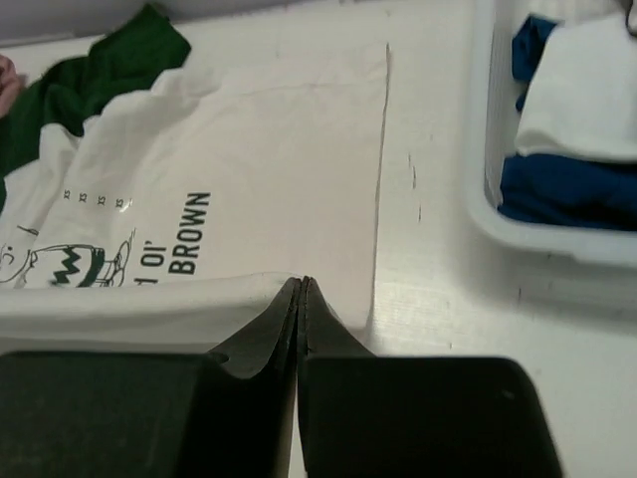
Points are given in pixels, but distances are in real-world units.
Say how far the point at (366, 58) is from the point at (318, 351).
Somewhere around 403mm.
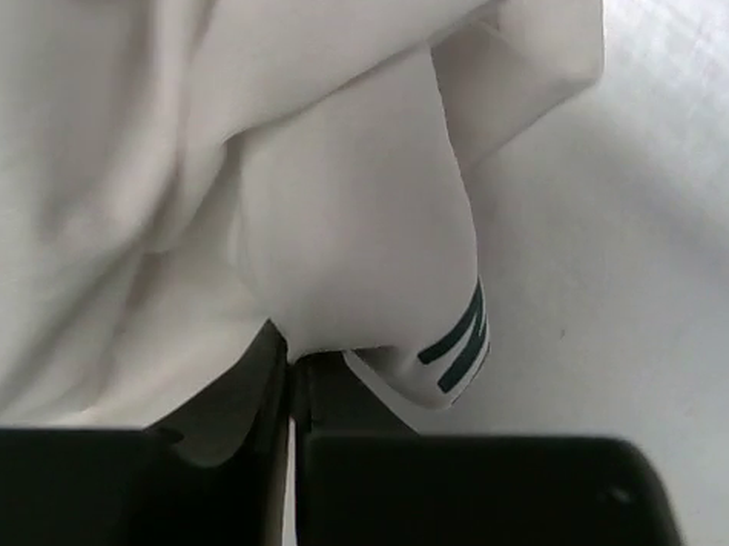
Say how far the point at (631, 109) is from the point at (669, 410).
Somewhere around 86mm.
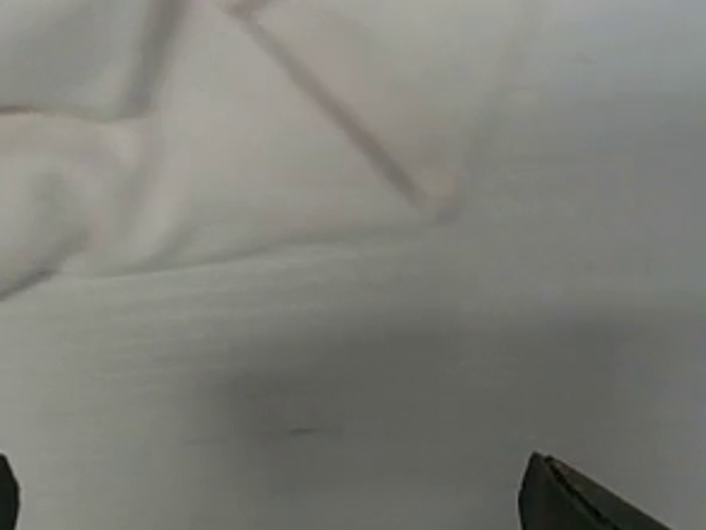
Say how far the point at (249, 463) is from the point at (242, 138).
Somewhere around 77mm.
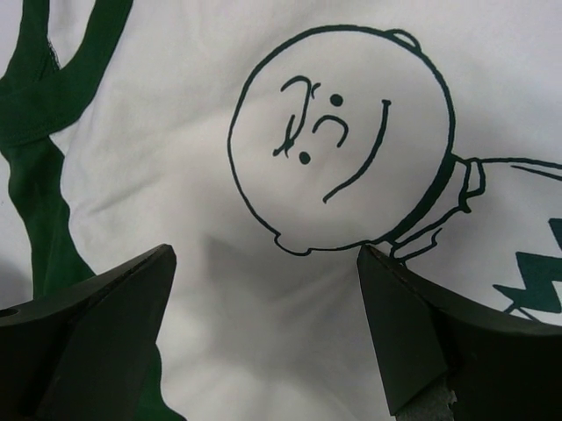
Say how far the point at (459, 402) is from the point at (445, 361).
Somewhere around 8mm.
